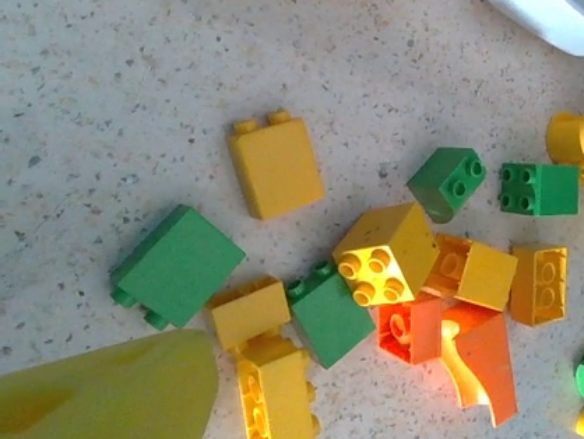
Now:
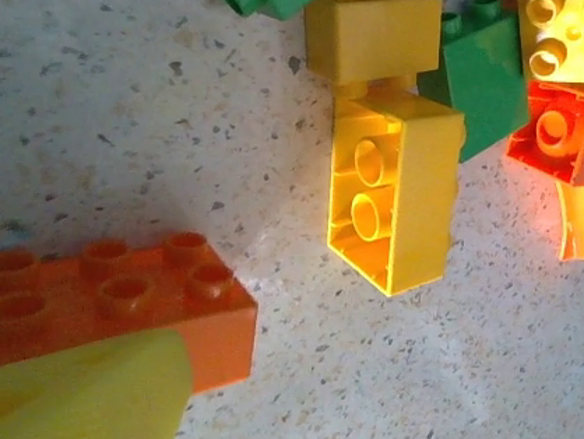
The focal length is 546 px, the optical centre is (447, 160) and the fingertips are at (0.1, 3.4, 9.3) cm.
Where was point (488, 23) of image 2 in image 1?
[324, 279]
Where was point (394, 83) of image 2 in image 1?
[267, 333]
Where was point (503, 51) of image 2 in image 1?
[338, 293]
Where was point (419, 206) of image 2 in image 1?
[282, 412]
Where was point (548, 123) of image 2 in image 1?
[397, 321]
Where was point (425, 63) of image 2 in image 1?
[281, 319]
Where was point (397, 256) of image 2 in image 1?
out of view
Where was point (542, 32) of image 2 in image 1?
[356, 279]
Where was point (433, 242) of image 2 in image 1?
[299, 432]
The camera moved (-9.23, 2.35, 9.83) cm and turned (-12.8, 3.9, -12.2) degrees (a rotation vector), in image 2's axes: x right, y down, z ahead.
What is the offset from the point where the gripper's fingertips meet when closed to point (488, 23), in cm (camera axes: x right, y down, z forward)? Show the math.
In image 1: (324, 279)
Lens distortion: small
With the camera's turn undone = (324, 279) rotated by (12.8, -3.9, 12.2) degrees = (277, 125)
Parallax in x = 277 - 488 = -211 px
Pixels from centre = 277 - 447 = -170 px
Depth = (focal length * move right - pixels from centre * move ahead) / parallax = (546 * (-9.23) - (-170) * 9.83) / (-211) = (-5039.58 - (-1671.1)) / (-211) = -3368.48 / (-211) = 16.0 cm
Right of the camera = (x - centre x) * depth / focal length = (488 - 447) * 16.0 / 546 = 1.2 cm
Down from the camera = (y - centre y) * depth / focal length = (23 - 160) * 16.0 / 546 = -4.0 cm
Offset = (right, down, depth) - fingertips = (1.2, -4.0, 16.0) - (0.1, 3.4, 9.3) = (1.1, -7.4, 6.7) cm
Between the fingers? no
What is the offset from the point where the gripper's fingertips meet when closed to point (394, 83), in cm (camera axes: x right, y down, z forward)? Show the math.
In image 1: (267, 333)
Lens distortion: small
With the camera's turn undone = (267, 333) rotated by (12.8, -3.9, 12.2) degrees = (213, 165)
Parallax in x = 213 - 394 = -181 px
Pixels from centre = 213 - 447 = -234 px
Depth = (focal length * move right - pixels from centre * move ahead) / parallax = (546 * (-9.23) - (-234) * 9.83) / (-181) = (-5039.58 - (-2300.22)) / (-181) = -2739.36 / (-181) = 15.1 cm
Right of the camera = (x - centre x) * depth / focal length = (394 - 447) * 15.1 / 546 = -1.5 cm
Down from the camera = (y - centre y) * depth / focal length = (83 - 160) * 15.1 / 546 = -2.1 cm
Offset = (right, down, depth) - fingertips = (-1.5, -2.1, 15.1) - (0.1, 3.4, 9.3) = (-1.6, -5.5, 5.8) cm
Between the fingers? no
